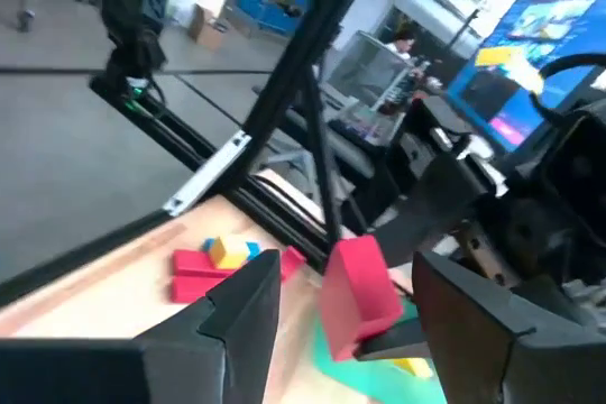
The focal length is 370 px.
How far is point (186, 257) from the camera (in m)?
0.410
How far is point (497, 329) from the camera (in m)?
0.065
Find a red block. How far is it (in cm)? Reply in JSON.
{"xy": [360, 303], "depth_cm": 13.3}
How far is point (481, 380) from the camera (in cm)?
7.1
